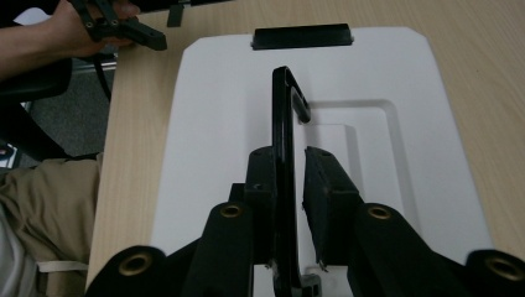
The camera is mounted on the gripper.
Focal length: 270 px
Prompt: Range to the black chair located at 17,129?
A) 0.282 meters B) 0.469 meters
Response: B

